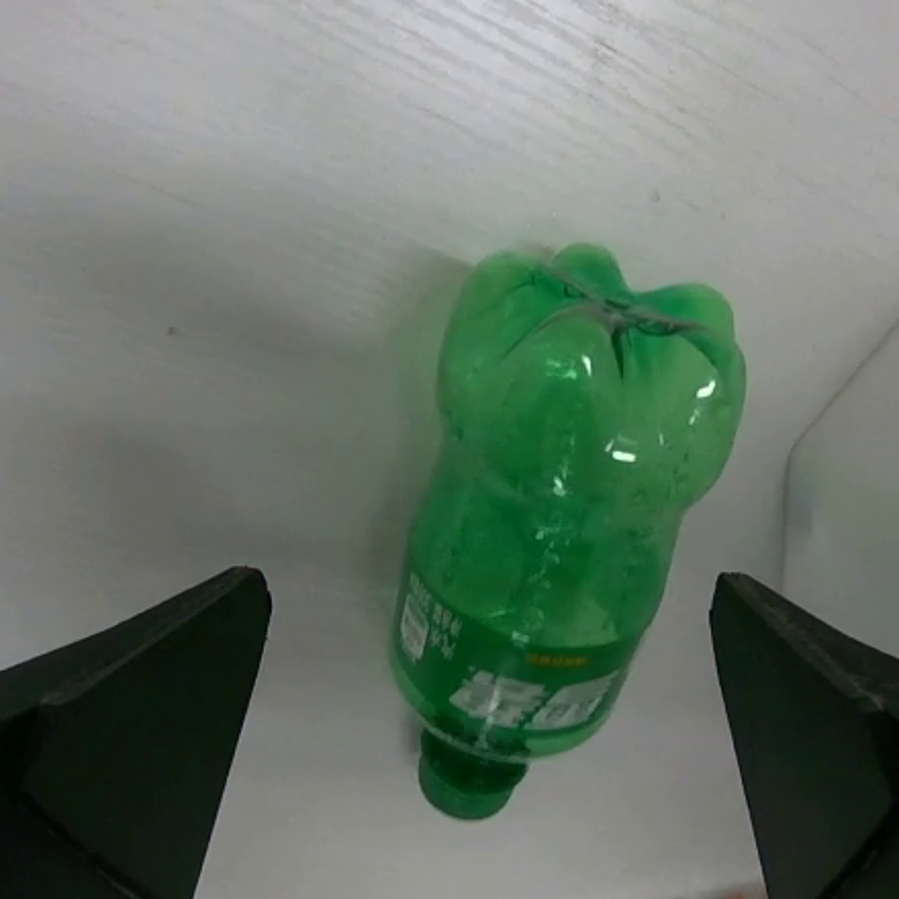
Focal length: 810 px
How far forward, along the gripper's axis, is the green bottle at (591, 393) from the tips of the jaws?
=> 2.4cm
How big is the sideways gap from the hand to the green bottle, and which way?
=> Right: 1.9cm
